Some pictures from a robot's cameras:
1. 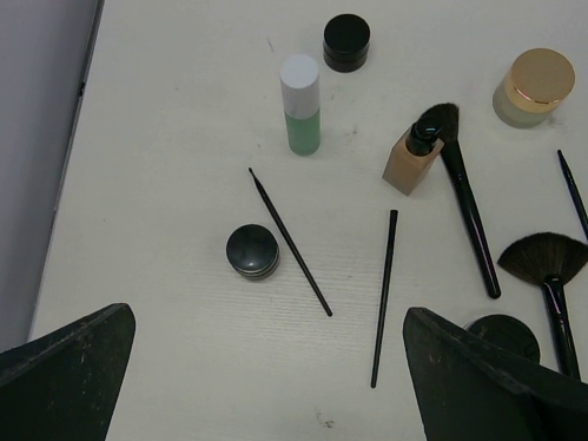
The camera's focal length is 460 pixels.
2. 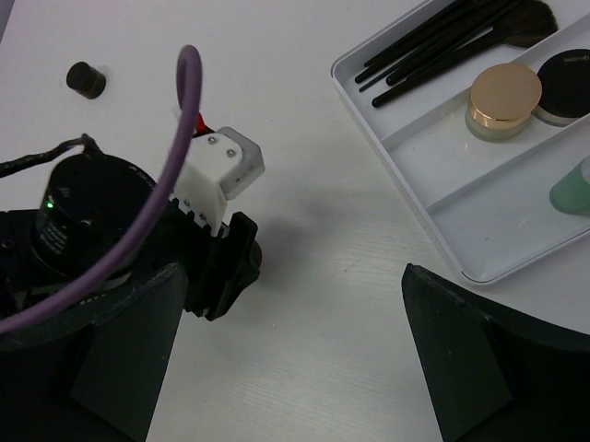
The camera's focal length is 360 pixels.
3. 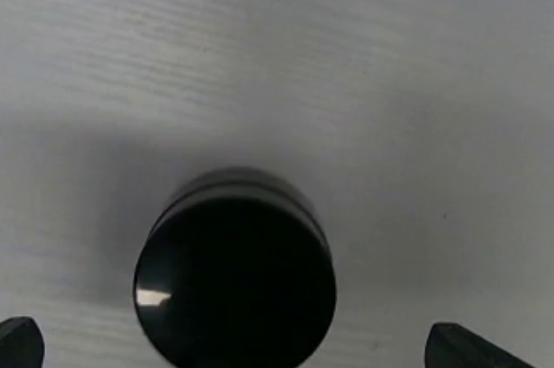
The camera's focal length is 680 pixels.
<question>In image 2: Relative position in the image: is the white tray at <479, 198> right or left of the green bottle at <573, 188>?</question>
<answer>left</answer>
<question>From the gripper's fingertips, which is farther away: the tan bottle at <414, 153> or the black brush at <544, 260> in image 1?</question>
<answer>black brush</answer>
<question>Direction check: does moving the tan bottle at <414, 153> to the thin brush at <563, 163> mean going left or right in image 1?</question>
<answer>right</answer>
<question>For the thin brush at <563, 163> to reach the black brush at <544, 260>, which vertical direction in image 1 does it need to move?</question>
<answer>down</answer>
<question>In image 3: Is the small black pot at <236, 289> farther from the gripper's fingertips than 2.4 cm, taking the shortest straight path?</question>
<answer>nope</answer>
